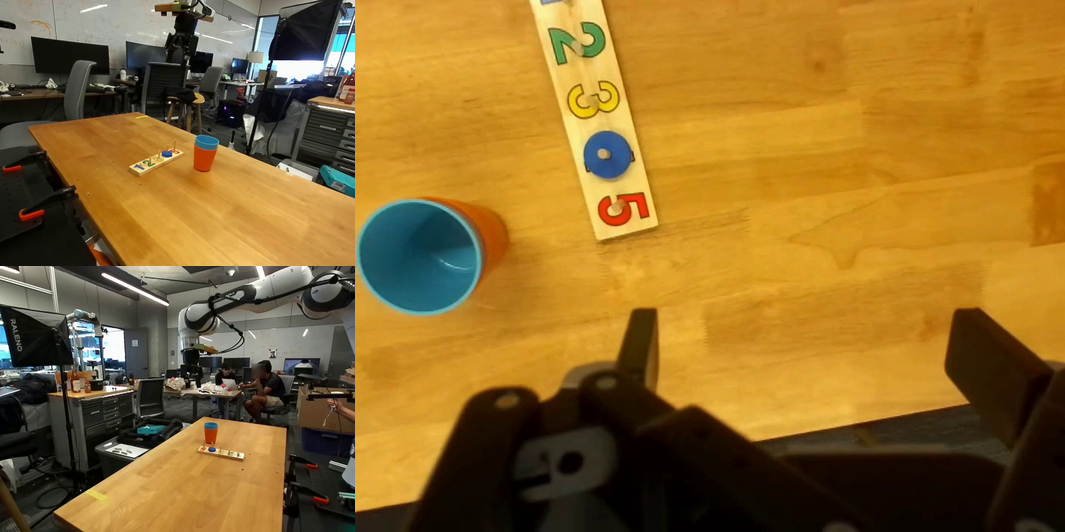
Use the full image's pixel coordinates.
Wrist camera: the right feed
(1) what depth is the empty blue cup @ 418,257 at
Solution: Looking through the camera, the empty blue cup @ 418,257 is about 42.4 cm away.
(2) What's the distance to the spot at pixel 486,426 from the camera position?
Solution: The z-distance from the camera to the spot at pixel 486,426 is 9.8 cm.
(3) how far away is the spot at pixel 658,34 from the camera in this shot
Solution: The distance between the lens and the spot at pixel 658,34 is 44.3 cm.
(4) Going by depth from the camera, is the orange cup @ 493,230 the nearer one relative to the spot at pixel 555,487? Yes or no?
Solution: No
